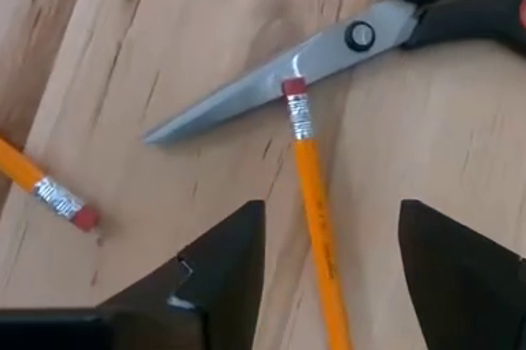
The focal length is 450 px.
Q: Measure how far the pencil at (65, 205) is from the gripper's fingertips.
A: 8 centimetres
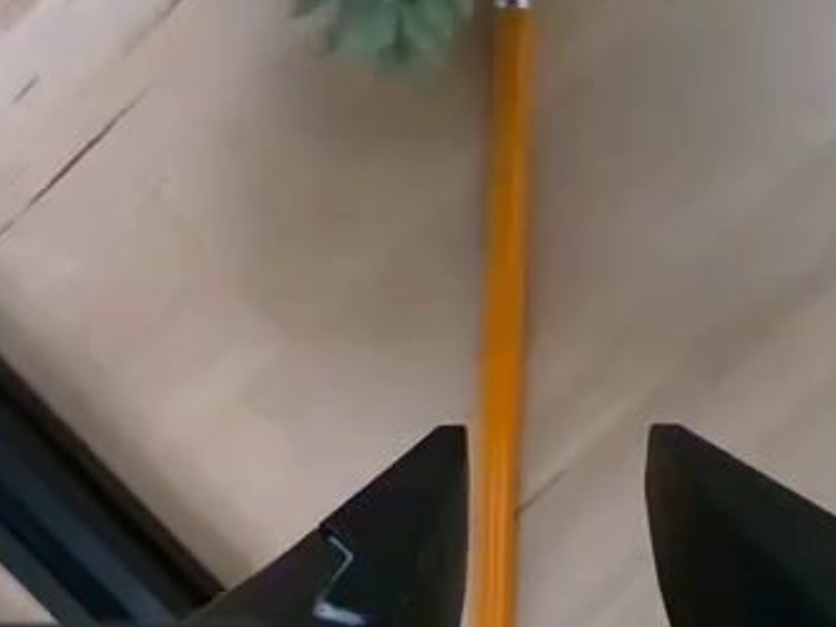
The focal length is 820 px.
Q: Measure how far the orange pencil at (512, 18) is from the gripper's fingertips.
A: 9 centimetres
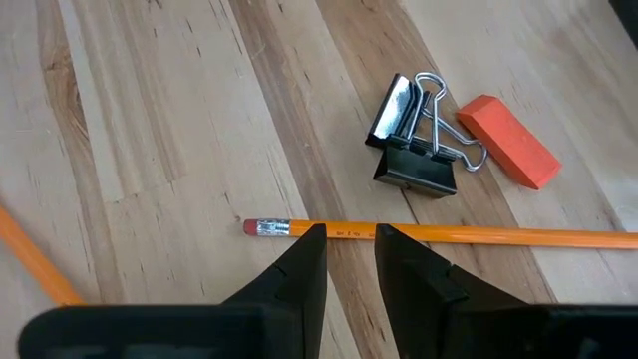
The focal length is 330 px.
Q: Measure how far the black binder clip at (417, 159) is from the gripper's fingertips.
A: 5 centimetres
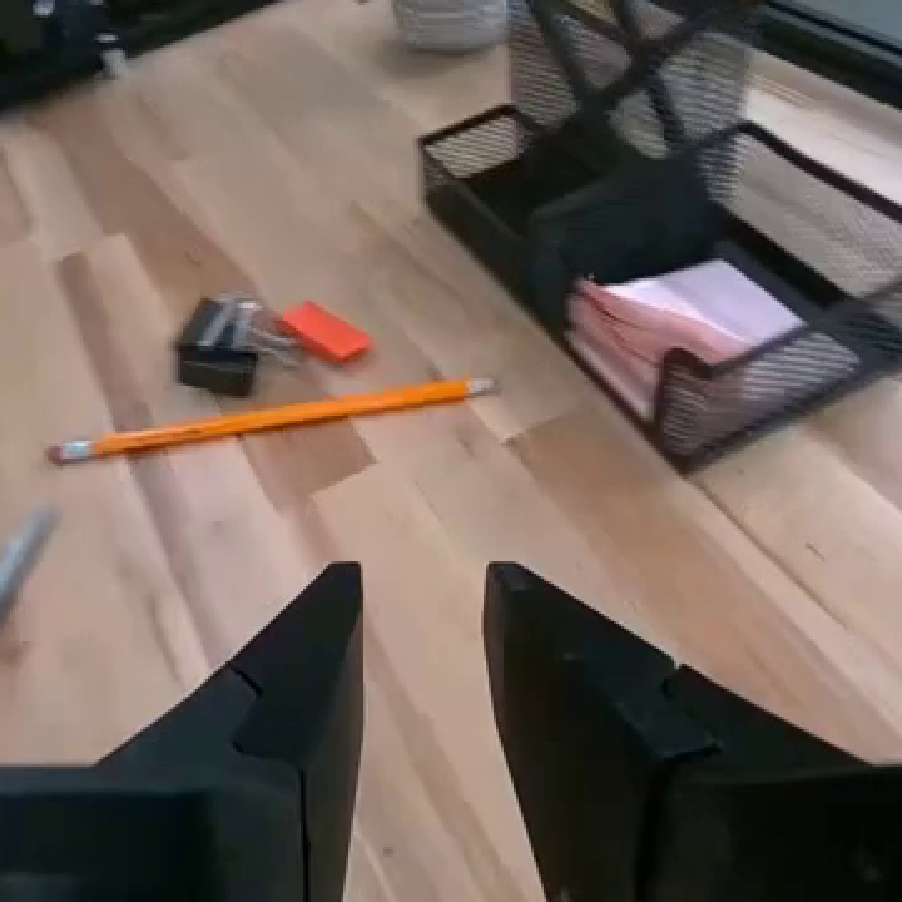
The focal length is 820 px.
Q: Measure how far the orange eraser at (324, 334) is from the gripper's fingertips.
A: 26 centimetres
